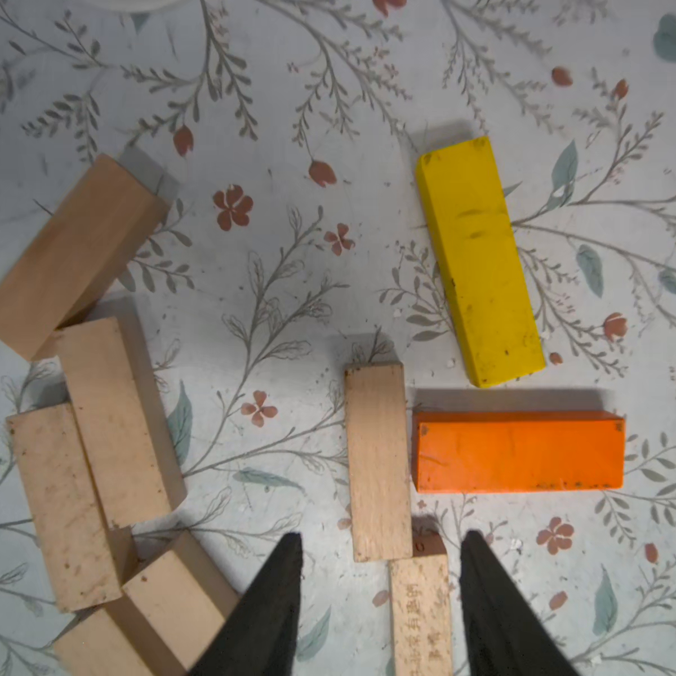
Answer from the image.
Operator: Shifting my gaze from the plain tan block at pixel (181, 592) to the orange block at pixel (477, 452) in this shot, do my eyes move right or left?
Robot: right
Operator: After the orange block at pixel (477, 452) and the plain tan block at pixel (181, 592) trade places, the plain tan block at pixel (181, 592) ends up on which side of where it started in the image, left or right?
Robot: right
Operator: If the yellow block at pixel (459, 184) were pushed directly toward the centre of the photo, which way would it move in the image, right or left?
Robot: left
